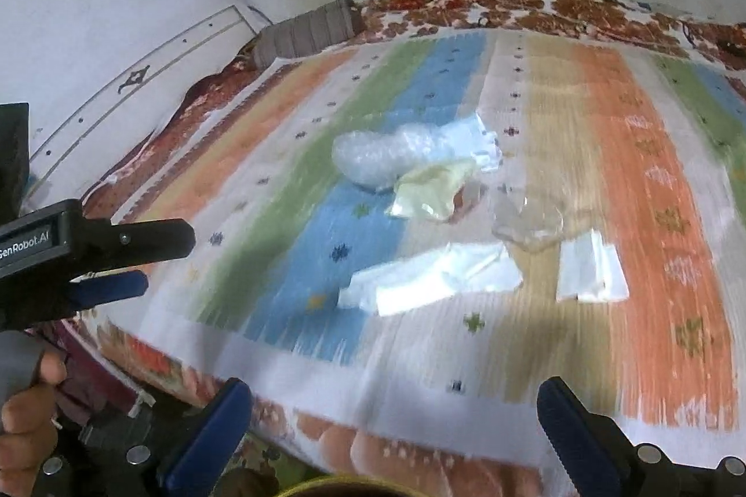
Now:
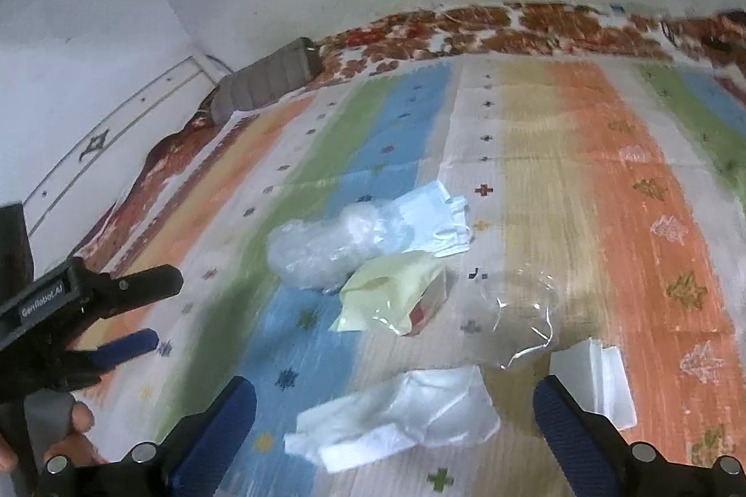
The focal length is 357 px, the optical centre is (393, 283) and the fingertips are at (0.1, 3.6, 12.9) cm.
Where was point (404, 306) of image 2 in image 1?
[450, 189]
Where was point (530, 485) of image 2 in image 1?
[545, 335]
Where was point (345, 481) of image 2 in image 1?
[392, 324]
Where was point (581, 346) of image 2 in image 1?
[585, 234]
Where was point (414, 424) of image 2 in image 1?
[453, 279]
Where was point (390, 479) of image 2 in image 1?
[432, 321]
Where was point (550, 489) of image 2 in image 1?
[562, 339]
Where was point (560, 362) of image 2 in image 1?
[569, 247]
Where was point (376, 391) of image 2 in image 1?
[421, 257]
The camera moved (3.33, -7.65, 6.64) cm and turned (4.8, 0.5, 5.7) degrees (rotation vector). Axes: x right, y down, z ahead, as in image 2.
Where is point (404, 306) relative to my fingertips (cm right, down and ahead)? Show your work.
Same point in image 1: (450, 189)
Lens distortion: small
Without the rotation = (450, 189) rotated by (-4.8, -0.5, -5.7) degrees = (438, 216)
Disparity in y = 216 - 306 = -90 px
Pixels from centre = 216 - 283 = -67 px
Depth = (focal length * move down - pixels from centre * move ahead) / disparity = (357 * (-7.65) - (-67) * 6.64) / (-90) = (-2731.05 - (-444.88)) / (-90) = -2286.17 / (-90) = 25.4 cm
Right of the camera = (x - centre x) * depth / focal length = (404 - 393) * 25.4 / 357 = 0.8 cm
Down from the camera = (y - centre y) * depth / focal length = (306 - 283) * 25.4 / 357 = 1.6 cm
Offset = (right, down, depth) - fingertips = (0.8, 1.6, 25.4) - (0.1, 3.6, 12.9) = (0.7, -2.0, 12.5) cm
If I closed now, would that point be between the fingertips? no
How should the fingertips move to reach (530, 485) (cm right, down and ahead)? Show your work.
Same point in image 1: (545, 335)
Lens distortion: too large to triangulate
Depth by eye ~ 17.9 cm
Right of the camera ~ 8.2 cm
Down from the camera ~ 12.2 cm
Offset = (right, down, depth) - fingertips = (8.2, 12.2, 17.9) - (0.1, 3.6, 12.9) = (8.1, 8.6, 5.0) cm
If I closed now, would that point be between the fingertips? no
